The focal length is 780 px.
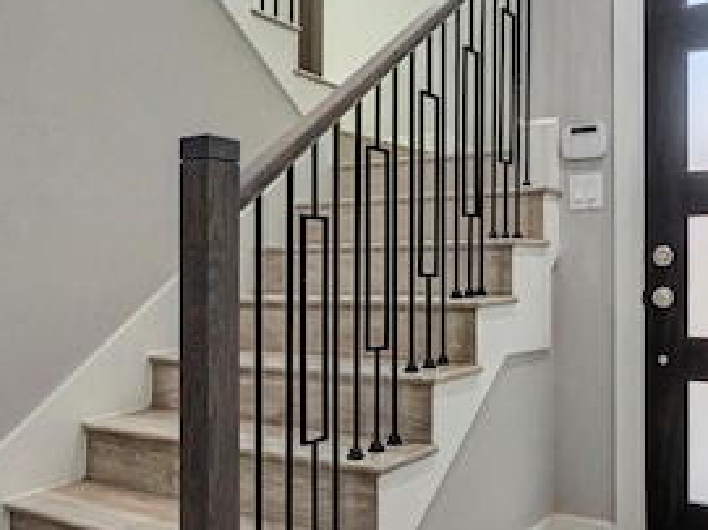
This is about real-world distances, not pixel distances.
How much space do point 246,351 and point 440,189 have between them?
97 cm

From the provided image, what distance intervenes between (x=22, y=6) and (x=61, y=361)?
1.09 m

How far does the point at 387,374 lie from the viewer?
7.20ft

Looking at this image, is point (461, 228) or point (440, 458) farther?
point (461, 228)

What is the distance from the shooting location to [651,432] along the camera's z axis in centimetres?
253

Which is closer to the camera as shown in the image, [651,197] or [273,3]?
[651,197]

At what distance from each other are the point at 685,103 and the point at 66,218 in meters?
2.04

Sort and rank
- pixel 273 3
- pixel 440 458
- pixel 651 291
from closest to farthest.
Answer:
pixel 440 458 → pixel 651 291 → pixel 273 3

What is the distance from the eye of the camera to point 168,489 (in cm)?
230

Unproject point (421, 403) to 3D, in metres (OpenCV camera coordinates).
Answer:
(0.19, 0.37, 2.05)

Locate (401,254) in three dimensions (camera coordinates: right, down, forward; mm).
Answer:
(169, -34, 2644)

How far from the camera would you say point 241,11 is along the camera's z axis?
3090 mm

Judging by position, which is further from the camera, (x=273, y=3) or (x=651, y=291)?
(x=273, y=3)

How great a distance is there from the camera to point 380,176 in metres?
3.24

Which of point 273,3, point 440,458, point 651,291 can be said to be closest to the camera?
point 440,458

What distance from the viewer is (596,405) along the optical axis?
8.60ft

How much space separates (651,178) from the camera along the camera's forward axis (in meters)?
2.55

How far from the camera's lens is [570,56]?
2723 millimetres

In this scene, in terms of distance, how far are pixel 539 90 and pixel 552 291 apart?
29.1 inches

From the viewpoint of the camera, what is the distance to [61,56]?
2519 mm

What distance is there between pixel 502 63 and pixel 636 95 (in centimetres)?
48

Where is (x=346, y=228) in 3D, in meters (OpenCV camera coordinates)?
(-0.02, -0.14, 3.02)

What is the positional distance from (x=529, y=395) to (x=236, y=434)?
131 centimetres
